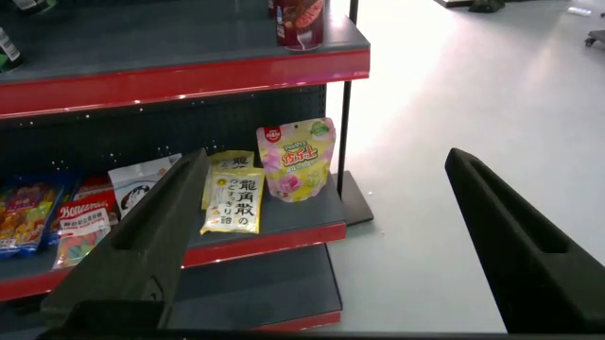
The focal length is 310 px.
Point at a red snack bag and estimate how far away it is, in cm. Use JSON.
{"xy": [87, 215], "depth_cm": 69.3}
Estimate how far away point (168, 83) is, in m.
0.386
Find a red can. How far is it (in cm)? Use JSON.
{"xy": [299, 15], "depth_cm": 37.4}
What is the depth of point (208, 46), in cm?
41.8
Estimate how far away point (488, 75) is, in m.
2.203
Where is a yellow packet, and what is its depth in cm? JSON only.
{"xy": [233, 207], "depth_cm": 73.1}
